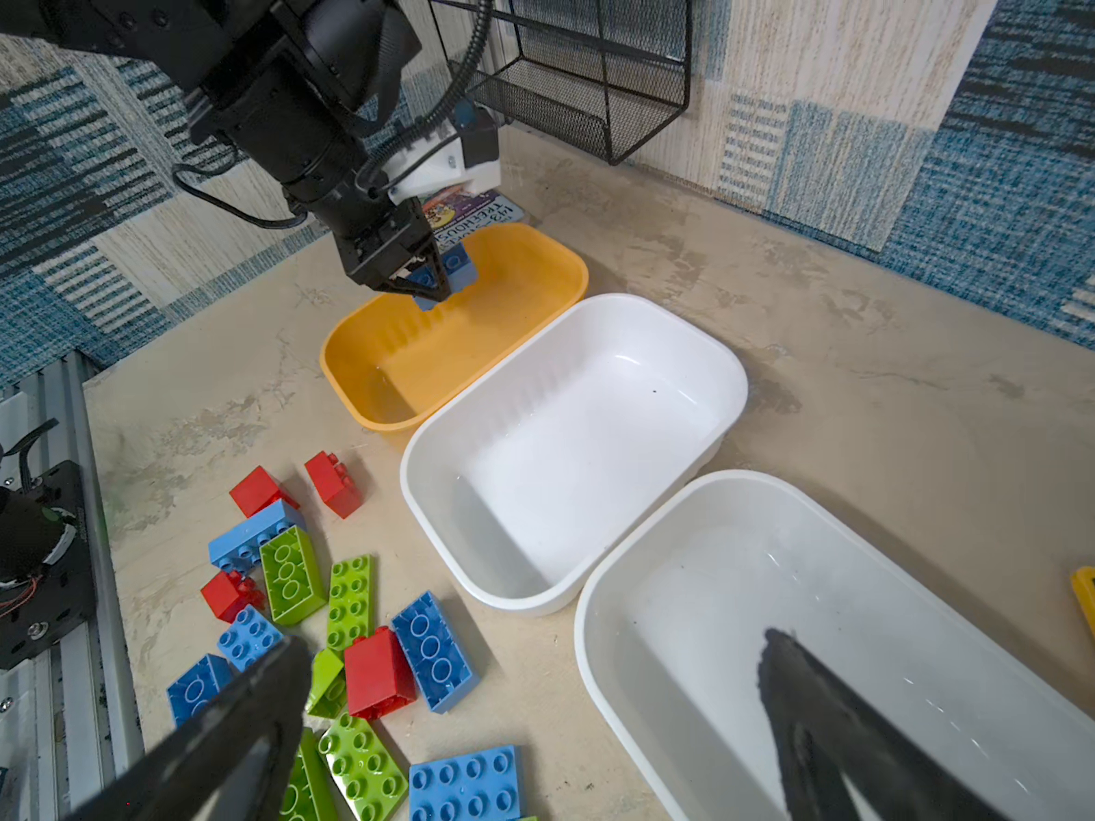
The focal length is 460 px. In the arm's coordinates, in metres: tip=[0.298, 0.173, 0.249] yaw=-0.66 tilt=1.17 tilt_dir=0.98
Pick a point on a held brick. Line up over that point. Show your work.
Held brick: at (454, 267)
Where the gripper would land: (593, 761)
Error right in the picture: about -0.089 m
Error up in the picture: about 0.328 m
Picture right, in the arm's axes = (cos(yaw), sin(yaw)) = (cos(-0.66), sin(-0.66)) = (0.790, -0.613)
Picture up, in the arm's axes = (-sin(yaw), cos(yaw)) = (0.613, 0.790)
Move = error right * picture right + error up * picture up = -0.089 * (0.790, -0.613) + 0.328 * (0.613, 0.790) = (0.131, 0.314) m
Goal = tip + move = (0.298, 0.173) + (0.131, 0.314) = (0.429, 0.487) m
Distance to move = sqrt(0.131^2 + 0.314^2) = 0.340 m
Lined up before the move (within 0.02 m)? 0.340 >= 0.02, so no
